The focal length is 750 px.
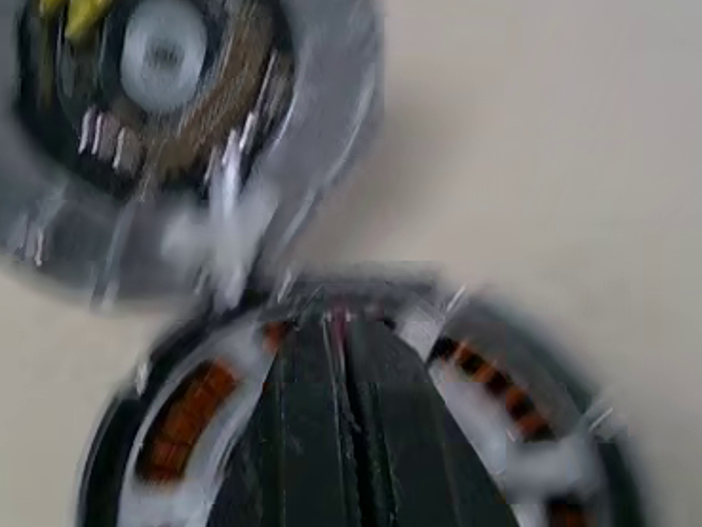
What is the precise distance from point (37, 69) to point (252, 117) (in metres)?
0.038

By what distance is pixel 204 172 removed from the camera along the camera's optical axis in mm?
129

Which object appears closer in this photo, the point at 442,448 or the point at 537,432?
the point at 442,448

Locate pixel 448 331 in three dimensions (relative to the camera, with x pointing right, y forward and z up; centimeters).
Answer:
(1.5, 11.9, -1.0)

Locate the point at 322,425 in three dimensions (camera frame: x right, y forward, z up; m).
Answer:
(-0.003, 0.074, -0.016)

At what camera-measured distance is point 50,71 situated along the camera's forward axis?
12.3 cm

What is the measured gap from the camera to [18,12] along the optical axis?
4.72 inches

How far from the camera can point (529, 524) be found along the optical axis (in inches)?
4.62

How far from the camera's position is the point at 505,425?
0.119 metres

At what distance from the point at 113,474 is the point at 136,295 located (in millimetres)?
28

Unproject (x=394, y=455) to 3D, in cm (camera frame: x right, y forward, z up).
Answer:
(0.4, 7.1, -1.8)

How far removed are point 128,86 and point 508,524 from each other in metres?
0.094

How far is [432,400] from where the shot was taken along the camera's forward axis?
82mm

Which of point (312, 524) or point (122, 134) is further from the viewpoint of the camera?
point (122, 134)

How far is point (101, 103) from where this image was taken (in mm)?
126

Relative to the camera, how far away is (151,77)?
0.421 ft

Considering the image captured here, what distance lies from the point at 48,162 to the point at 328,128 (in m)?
0.049

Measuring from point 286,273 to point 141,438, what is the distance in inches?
1.35

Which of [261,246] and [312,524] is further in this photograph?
[261,246]

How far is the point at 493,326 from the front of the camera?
120mm

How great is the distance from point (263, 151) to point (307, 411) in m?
0.067
